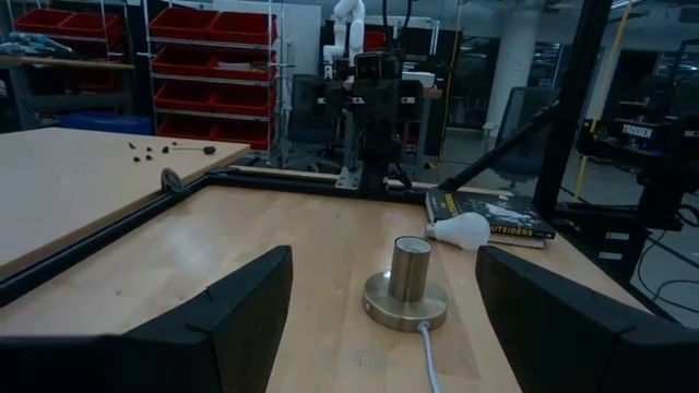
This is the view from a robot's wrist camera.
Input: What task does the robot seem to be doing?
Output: Probably putting a light bulb into a lamp base
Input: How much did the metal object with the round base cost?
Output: The photo doesn't show what it cost, so I can't tell.
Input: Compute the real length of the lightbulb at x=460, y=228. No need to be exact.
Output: 10 centimetres
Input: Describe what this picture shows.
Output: Two dark gripper fingers reach over a wooden table holding a metal lamp base, a white light bulb and books, with red bins on shelves and a white robot arm in the workshop behind.
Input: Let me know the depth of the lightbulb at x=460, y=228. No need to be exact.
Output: 54 centimetres
